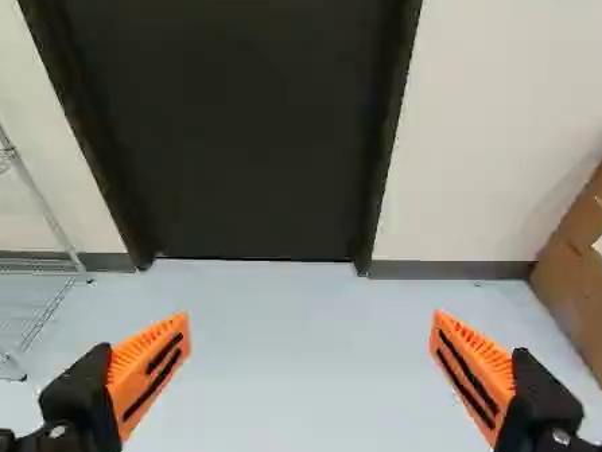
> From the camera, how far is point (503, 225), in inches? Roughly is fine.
47 in.
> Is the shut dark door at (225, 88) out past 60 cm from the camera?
Yep.
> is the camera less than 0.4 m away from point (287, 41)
Nope.
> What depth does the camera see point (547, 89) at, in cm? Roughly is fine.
92 cm.
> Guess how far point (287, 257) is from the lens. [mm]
1421 mm.
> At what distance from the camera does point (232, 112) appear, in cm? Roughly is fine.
108 cm.
